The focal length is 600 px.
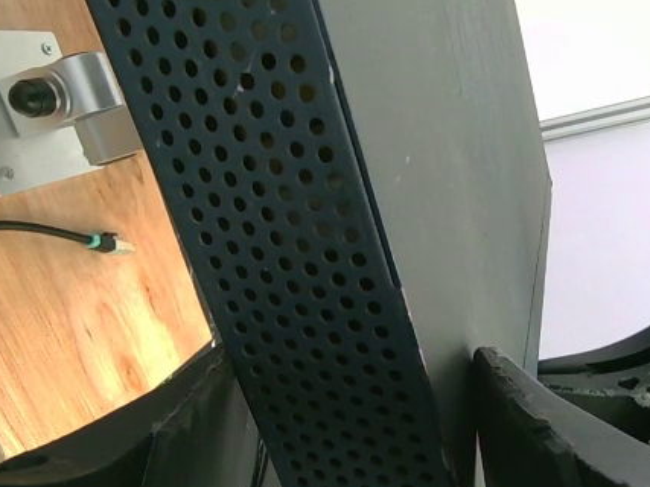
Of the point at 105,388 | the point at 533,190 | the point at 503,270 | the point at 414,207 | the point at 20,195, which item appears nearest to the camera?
the point at 414,207

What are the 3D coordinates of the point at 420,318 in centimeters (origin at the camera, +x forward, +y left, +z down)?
(11.3, -1.9, 1.5)

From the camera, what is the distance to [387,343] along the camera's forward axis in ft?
0.362

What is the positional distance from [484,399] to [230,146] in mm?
73

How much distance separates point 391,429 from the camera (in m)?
0.117

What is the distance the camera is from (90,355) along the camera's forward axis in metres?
0.423

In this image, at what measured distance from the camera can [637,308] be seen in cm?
86.9

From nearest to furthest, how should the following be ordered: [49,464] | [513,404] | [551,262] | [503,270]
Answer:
[49,464]
[513,404]
[503,270]
[551,262]

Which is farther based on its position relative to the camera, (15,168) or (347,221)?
(15,168)

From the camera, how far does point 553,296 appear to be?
0.912 metres

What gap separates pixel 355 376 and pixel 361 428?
0.012 meters

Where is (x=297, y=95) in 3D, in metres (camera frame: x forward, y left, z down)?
(0.100, 0.004, -0.024)

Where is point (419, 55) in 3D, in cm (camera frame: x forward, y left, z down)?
(14.9, -2.4, -4.6)

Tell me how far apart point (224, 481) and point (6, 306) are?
1.040 feet

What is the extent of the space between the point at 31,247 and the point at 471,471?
354mm

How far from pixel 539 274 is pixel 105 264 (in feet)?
1.021

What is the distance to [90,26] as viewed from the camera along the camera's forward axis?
488mm

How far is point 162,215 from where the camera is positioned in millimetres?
525

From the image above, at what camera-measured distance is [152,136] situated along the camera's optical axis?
11.3 cm

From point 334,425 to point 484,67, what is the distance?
0.604 feet

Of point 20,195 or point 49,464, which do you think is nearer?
point 49,464

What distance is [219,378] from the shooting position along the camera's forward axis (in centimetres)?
11.5
